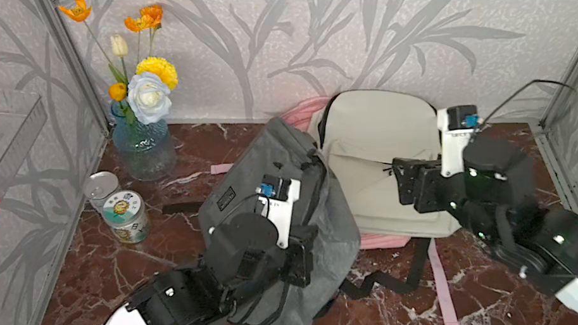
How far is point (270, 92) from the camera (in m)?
1.201
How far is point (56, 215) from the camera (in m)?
1.059
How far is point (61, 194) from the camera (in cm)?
108.1
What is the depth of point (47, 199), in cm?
101.8
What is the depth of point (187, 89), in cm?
119.5
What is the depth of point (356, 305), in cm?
91.7
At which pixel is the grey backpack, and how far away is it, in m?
(293, 313), 0.721 m
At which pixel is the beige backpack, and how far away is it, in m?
(364, 139), 1.096 m
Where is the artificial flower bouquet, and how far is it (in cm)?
(145, 91), 81.7 cm
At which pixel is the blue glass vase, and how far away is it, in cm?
(145, 151), 104.3 cm
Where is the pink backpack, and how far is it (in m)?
(304, 113), 1.186 m
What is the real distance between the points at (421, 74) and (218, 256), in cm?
84.6
